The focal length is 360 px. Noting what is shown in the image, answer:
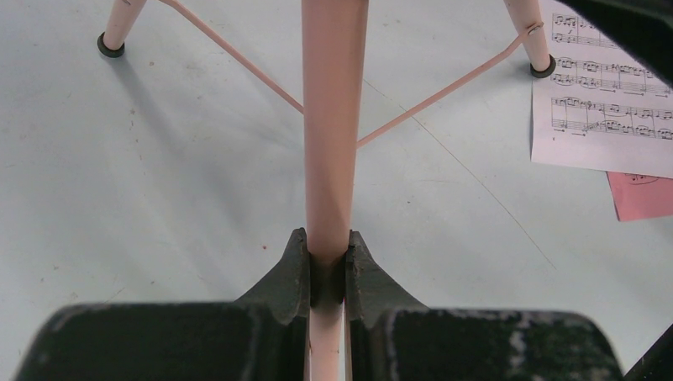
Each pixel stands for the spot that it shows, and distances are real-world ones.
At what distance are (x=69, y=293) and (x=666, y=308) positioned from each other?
19.00 inches

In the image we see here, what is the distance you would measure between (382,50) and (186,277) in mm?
258

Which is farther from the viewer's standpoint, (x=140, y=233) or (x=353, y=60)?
(x=140, y=233)

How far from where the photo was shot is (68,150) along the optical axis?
0.301m

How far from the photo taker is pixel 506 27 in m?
0.339

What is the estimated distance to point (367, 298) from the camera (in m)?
0.081

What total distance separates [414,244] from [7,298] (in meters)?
0.322

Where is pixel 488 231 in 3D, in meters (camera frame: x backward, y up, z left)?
(-0.302, -0.035, -0.127)

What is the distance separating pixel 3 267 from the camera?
0.280 meters

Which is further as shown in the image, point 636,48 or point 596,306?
point 596,306

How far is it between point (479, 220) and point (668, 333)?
17.7 cm

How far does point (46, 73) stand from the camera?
0.313 m

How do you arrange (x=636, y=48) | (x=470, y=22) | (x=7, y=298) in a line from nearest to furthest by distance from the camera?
(x=636, y=48)
(x=7, y=298)
(x=470, y=22)

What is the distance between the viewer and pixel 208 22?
12.94 inches

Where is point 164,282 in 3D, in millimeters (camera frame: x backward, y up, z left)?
(-283, -72, 136)

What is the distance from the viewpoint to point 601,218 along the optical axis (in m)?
0.308

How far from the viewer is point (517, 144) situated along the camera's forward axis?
317mm

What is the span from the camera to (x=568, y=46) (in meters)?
0.337

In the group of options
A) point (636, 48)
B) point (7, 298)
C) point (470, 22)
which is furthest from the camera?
point (470, 22)

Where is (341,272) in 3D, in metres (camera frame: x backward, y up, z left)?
(-0.099, -0.023, -0.001)

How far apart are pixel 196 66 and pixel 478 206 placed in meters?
0.274

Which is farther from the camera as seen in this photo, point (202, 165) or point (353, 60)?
point (202, 165)

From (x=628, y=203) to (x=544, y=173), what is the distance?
0.077 meters
